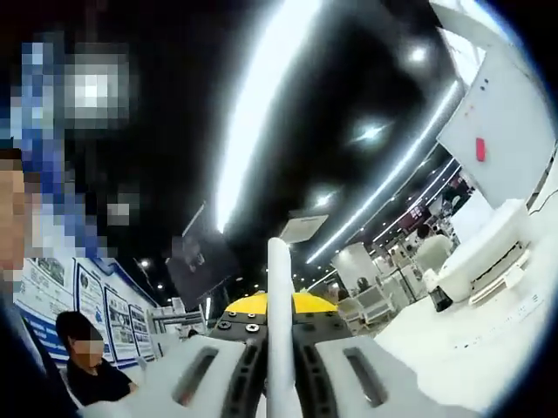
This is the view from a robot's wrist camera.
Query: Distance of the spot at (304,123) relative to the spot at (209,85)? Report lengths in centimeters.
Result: About 122.7 centimeters.
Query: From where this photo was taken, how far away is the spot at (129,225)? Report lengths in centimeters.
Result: Depth: 214.5 centimeters.
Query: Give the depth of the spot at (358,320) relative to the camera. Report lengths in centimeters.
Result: Around 278.0 centimeters.
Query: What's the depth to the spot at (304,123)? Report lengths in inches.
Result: It's 82.3 inches away.
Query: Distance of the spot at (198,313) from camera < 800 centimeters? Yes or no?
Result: Yes
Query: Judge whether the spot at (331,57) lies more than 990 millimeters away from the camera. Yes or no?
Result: Yes
